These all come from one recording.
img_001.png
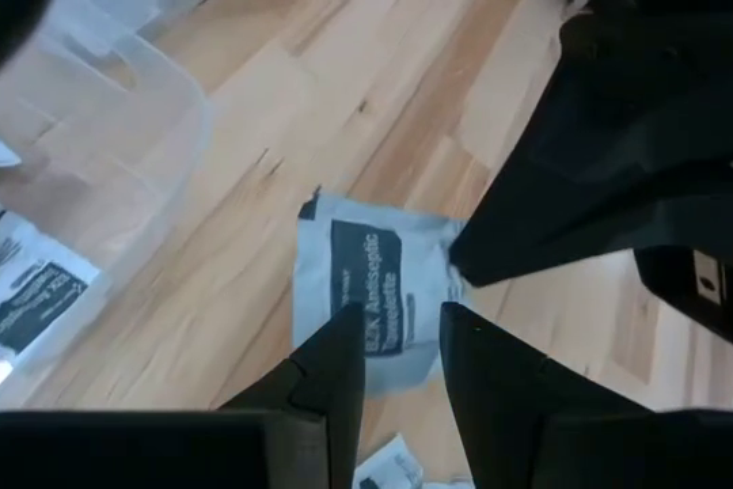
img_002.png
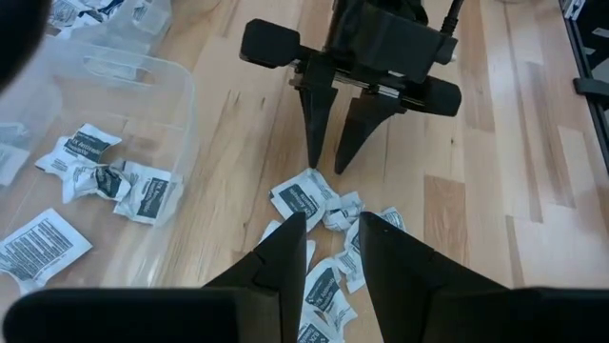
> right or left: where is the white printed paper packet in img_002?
left
